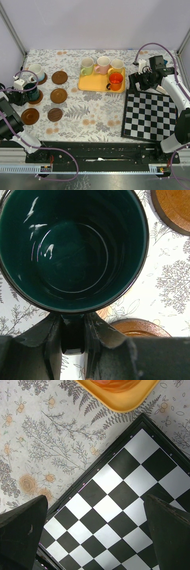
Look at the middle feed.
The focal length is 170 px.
Input: How far off is the brown coaster at pixel (140, 327) from whoever took this picture? Measure in meters.
Output: Roughly 0.187 m
Input: How far off is the dark green cup at pixel (70, 249) from whoever took this picture? Measure in meters.
Output: Roughly 0.148 m
Input: Is the brown coaster at pixel (140, 327) left or right of the gripper, and by how much? Measure in meters.
Output: 0.072 m right
Input: how much do we shift the wrist sideways to center the fingers on the dark green cup at pixel (70, 249)
Measure in meters.
Output: 0.004 m left
